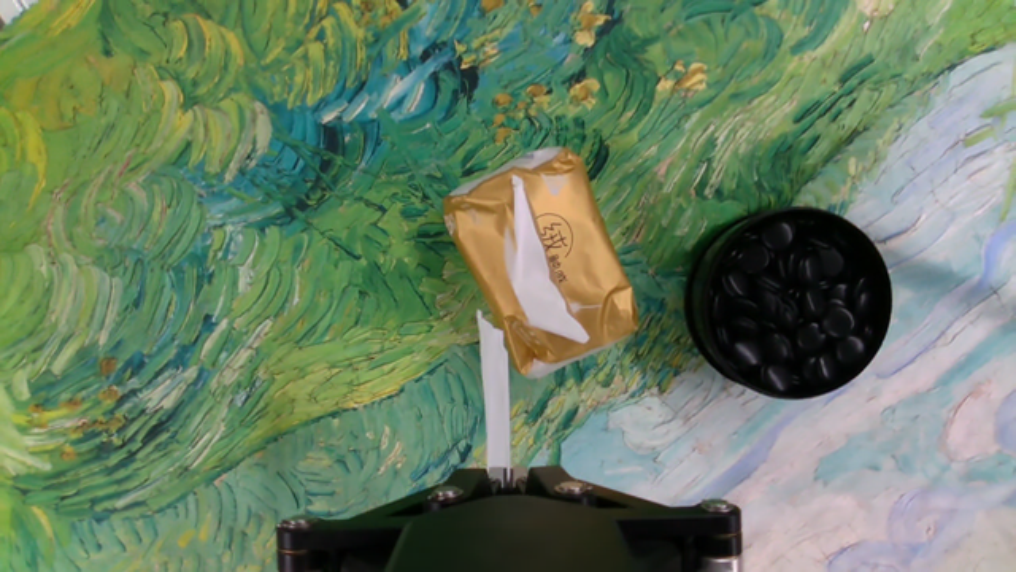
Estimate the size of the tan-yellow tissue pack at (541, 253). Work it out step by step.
True size ≈ 13.1 cm
Edge pixels: (503, 169), (588, 354)
Size in the image = √((588 − 503)² + (354 − 169)²) = 204 px
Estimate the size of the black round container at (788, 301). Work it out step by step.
True size ≈ 13.4 cm
Edge pixels: (686, 303), (891, 303)
Size in the image = 891 − 686 = 205 px
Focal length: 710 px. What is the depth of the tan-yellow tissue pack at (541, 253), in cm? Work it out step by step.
Distance from the camera = focal length × true size / size in the image = 710 × 13.1 / 204 = 45.6 cm
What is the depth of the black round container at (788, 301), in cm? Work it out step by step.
Distance from the camera = focal length × true size / size in the image = 710 × 13.4 / 205 = 46.4 cm
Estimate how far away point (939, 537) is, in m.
0.549
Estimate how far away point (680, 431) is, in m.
0.529
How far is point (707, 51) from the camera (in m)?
0.510
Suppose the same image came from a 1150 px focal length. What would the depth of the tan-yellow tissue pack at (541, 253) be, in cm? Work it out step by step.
Distance from the camera = focal length × true size / size in the image = 1150 × 13.1 / 204 = 73.8 cm
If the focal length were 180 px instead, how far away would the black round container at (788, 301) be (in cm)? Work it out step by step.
Distance from the camera = focal length × true size / size in the image = 180 × 13.4 / 205 = 11.8 cm
